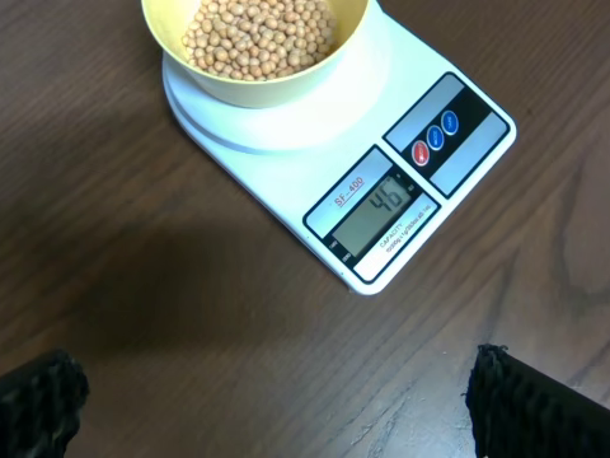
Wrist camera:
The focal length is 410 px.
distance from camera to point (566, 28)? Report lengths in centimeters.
31.6 cm.
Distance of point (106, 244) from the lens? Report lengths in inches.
9.8 in.
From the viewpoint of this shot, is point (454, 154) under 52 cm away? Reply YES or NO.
YES.
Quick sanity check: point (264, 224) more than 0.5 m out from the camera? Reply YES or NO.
NO.
